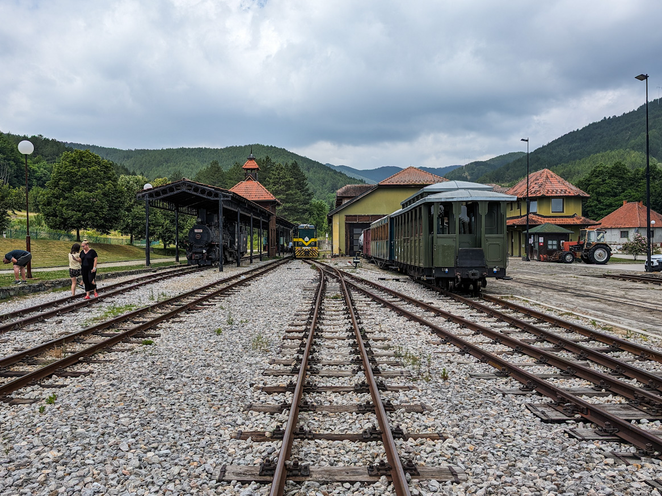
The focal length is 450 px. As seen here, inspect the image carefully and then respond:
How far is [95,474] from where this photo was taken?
325 cm

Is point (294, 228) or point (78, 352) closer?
point (78, 352)

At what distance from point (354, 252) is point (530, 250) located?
1675 cm

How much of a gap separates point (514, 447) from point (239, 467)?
7.49ft

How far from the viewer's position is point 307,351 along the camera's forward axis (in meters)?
6.41

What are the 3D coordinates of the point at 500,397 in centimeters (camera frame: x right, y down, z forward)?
(186, 165, 509)

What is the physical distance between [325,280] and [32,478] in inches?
615

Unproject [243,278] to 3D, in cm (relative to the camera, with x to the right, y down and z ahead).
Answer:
(-380, 133, 1934)

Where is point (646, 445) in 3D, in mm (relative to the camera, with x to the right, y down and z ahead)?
(2540, 1591, 3770)

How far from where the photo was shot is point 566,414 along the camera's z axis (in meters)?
4.53

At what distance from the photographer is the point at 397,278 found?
815 inches

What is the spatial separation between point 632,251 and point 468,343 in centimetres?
3755

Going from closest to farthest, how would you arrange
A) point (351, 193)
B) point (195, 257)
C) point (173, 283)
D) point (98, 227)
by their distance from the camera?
1. point (173, 283)
2. point (195, 257)
3. point (98, 227)
4. point (351, 193)

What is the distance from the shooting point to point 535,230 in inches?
1564

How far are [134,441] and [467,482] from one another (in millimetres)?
2714

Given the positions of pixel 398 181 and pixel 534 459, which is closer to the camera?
pixel 534 459

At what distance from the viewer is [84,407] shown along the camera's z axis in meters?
4.57

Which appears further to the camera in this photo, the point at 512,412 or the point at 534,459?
the point at 512,412

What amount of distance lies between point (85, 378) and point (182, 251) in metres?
49.3

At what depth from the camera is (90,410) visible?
4509mm

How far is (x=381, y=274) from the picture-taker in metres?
23.2

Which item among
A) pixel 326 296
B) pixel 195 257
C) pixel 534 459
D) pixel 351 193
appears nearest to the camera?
pixel 534 459

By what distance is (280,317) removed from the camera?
10.1m
